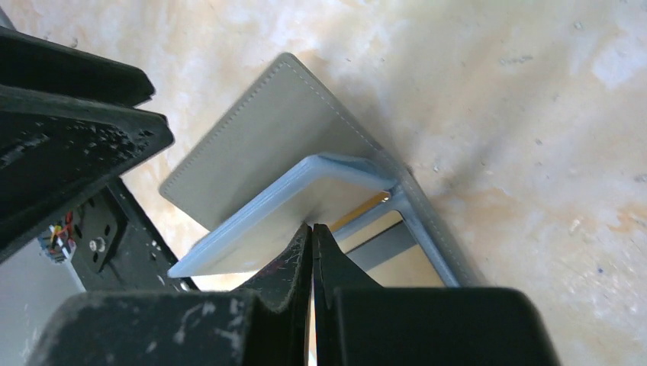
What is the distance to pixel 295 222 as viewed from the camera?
14.1cm

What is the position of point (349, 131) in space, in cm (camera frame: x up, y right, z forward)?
(2.3, 1.1, 13.9)

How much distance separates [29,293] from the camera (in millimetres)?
387

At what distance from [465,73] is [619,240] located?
8.5cm

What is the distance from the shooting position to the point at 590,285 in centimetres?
12.4

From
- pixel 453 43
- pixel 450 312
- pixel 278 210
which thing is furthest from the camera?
pixel 453 43

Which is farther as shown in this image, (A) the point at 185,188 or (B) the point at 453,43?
(A) the point at 185,188

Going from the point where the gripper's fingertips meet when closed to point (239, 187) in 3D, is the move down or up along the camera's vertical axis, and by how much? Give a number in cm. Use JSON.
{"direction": "up", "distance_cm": 1.9}

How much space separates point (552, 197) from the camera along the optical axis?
12.8 cm

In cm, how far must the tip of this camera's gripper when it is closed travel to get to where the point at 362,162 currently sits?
3.8

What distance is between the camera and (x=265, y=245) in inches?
6.00

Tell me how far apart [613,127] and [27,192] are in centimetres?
20.0

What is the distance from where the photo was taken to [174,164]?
244 mm

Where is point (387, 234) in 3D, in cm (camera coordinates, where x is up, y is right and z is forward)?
(-2.4, 3.1, 16.0)

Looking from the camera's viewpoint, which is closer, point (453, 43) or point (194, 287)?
point (453, 43)

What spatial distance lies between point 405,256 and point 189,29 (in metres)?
0.20

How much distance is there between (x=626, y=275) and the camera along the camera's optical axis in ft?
0.39

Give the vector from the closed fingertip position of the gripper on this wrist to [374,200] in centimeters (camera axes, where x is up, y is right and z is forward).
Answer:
(1.3, 2.7, 0.3)

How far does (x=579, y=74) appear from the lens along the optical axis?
0.12 metres

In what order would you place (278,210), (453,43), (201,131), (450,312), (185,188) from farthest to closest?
(201,131)
(185,188)
(453,43)
(278,210)
(450,312)

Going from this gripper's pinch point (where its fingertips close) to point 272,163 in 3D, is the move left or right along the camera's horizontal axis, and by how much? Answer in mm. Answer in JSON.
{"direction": "left", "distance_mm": 19}

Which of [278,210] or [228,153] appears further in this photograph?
[228,153]

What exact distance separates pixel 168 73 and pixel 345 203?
7.01 inches

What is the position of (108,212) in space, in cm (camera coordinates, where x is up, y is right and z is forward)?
(-2.3, -18.3, 27.9)

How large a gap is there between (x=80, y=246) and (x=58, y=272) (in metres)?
0.07

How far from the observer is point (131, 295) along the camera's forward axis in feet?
0.11

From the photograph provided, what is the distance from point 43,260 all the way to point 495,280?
45.1cm
